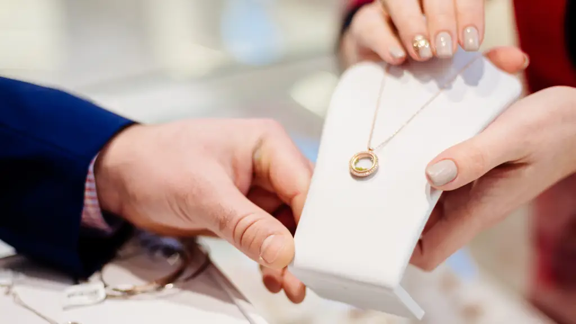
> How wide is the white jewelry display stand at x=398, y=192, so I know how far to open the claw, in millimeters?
73mm.
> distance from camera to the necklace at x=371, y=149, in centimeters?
46cm.
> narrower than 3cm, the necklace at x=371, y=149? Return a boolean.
True
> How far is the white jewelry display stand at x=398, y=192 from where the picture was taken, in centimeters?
44cm.
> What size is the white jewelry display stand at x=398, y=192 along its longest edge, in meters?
0.16m.
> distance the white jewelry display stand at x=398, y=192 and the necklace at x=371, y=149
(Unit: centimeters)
3cm.
